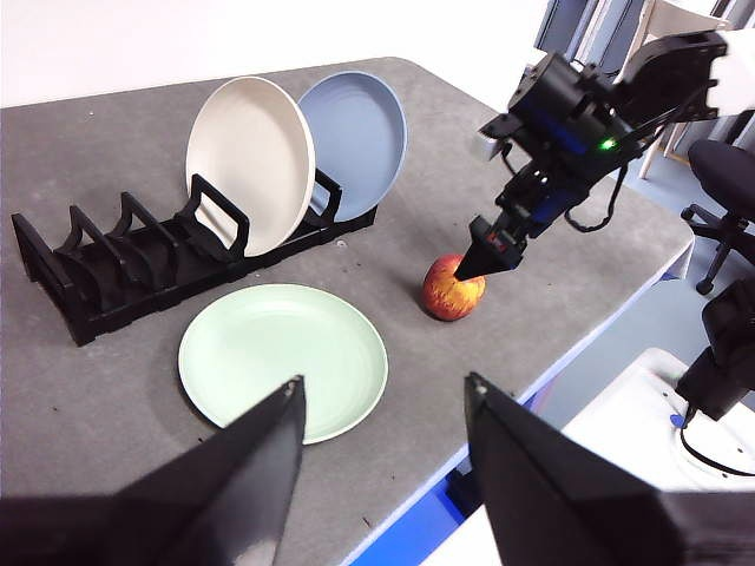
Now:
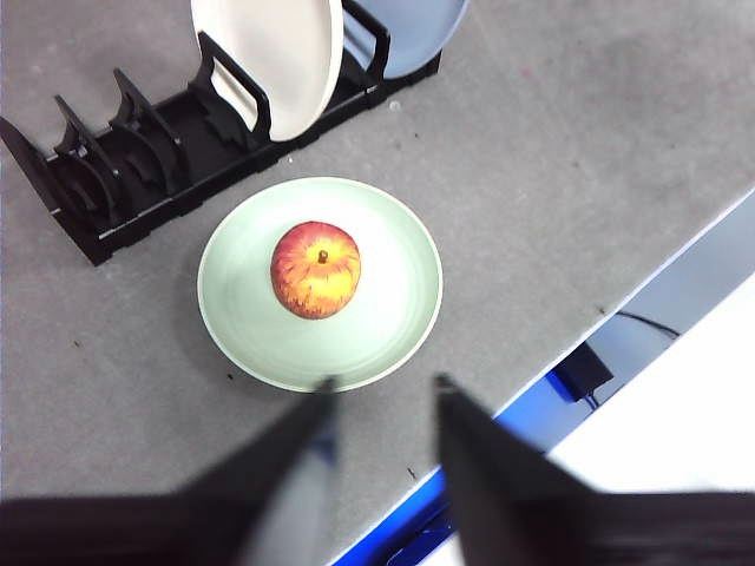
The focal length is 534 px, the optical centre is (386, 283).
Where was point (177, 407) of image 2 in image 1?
[149, 465]
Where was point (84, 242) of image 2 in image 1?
[74, 323]
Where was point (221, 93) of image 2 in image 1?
[201, 222]
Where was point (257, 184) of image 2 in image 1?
[230, 288]
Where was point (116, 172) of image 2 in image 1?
[122, 262]
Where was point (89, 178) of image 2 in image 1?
[84, 274]
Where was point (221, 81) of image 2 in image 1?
[202, 214]
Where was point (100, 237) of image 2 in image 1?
[89, 320]
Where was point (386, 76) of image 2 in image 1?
[336, 220]
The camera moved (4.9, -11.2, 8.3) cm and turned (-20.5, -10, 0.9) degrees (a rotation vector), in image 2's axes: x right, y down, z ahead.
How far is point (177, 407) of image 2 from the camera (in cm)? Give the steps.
Same point in image 1: (149, 465)
Lens distortion: small
Without the rotation = (149, 465) rotated by (20.5, 10, -0.9) degrees = (264, 265)
Disparity in y = 265 - 407 = -142 px
Pixels from centre = 265 - 283 = -18 px
Depth = (focal length × move down - pixels from centre × move ahead) / disparity = (534 × (-11.2) - (-18) × 8.3) / (-142) = (-5980.8 - (-149.4)) / (-142) = -5831.4 / (-142) = 41.1 cm
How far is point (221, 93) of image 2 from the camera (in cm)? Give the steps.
Same point in image 1: (201, 222)
Lens distortion: small
Without the rotation = (201, 222) rotated by (20.5, 10, -0.9) degrees = (284, 21)
Disparity in y = 21 - 93 = -72 px
Pixels from centre = 21 - 283 = -262 px
Depth = (focal length × move down - pixels from centre × move ahead) / disparity = (534 × (-11.2) - (-262) × 8.3) / (-72) = (-5980.8 - (-2174.6)) / (-72) = -3806.2 / (-72) = 52.9 cm
